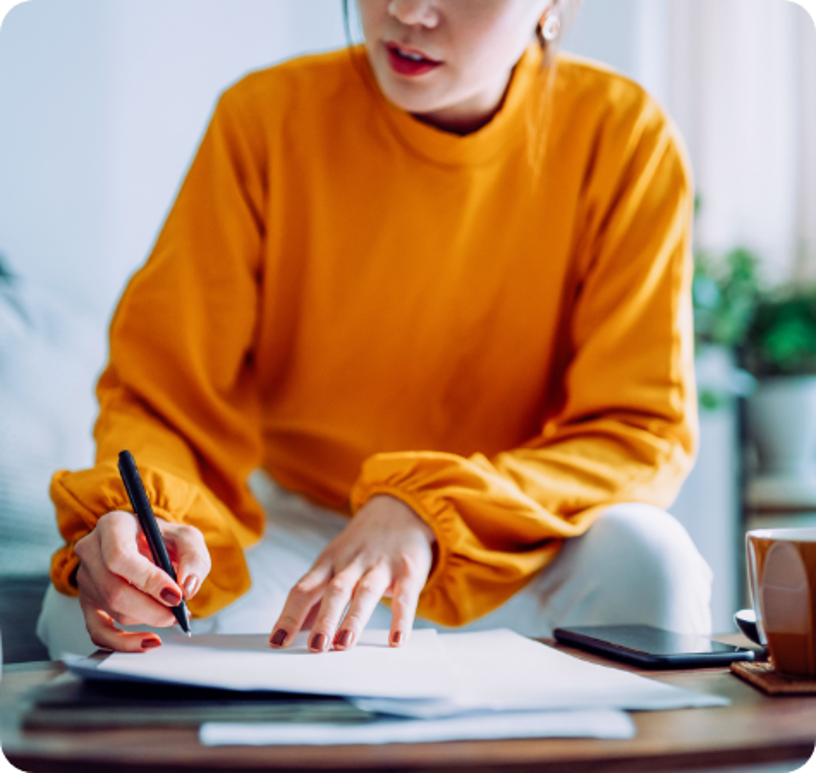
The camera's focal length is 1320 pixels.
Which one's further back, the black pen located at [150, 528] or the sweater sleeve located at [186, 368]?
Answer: the sweater sleeve
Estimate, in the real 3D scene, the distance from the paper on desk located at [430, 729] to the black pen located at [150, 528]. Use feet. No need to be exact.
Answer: about 1 ft
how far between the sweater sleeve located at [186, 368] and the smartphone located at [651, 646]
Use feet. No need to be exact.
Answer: about 2 ft
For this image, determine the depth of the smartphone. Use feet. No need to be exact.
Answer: about 3 ft
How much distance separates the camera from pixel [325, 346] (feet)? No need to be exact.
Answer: about 5 ft
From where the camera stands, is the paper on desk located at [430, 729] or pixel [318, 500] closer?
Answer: the paper on desk located at [430, 729]
